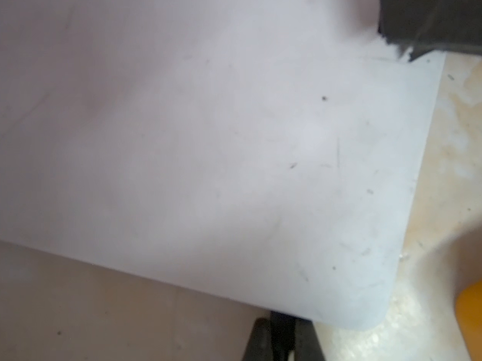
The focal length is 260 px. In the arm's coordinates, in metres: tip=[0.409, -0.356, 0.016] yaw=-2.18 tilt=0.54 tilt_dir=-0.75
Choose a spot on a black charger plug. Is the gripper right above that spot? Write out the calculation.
Black charger plug: at (282, 332)
Spot straight below the gripper: (279, 330)
Gap right in the image ≈ 0.000 m
Gap up in the image ≈ 0.001 m
Image right, in the arm's axes = (cos(yaw), sin(yaw)) = (cos(-2.18), sin(-2.18)) = (-0.572, -0.820)
Image up, in the arm's axes = (-sin(yaw), cos(yaw)) = (0.820, -0.572)
Move = gap right × image right + gap up × image up = 0.000 × (-0.572, -0.820) + 0.001 × (0.820, -0.572) = (0.001, -0.001) m
New position = tip + move = (0.409, -0.356) + (0.001, -0.001) = (0.410, -0.357) m
Length of the move = √(0.001² + (-0.001)²) = 0.001 m
Lined up (within 0.02 m)? 0.001 < 0.02, so yes
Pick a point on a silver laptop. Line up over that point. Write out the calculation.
Silver laptop: at (188, 138)
Spot straight below the gripper: (279, 330)
Gap right in the image ≈ -0.031 m
Gap up in the image ≈ 0.064 m
Image right, in the arm's axes = (cos(yaw), sin(yaw)) = (cos(-2.18), sin(-2.18)) = (-0.572, -0.820)
Image up, in the arm's axes = (-sin(yaw), cos(yaw)) = (0.820, -0.572)
Move = gap right × image right + gap up × image up = -0.031 × (-0.572, -0.820) + 0.064 × (0.820, -0.572) = (0.070, -0.011) m
New position = tip + move = (0.409, -0.356) + (0.070, -0.011) = (0.479, -0.367) m
Length of the move = √(0.070² + (-0.011)²) = 0.071 m
Lined up to begin with (within 0.02 m)? 0.071 ≥ 0.02, so no
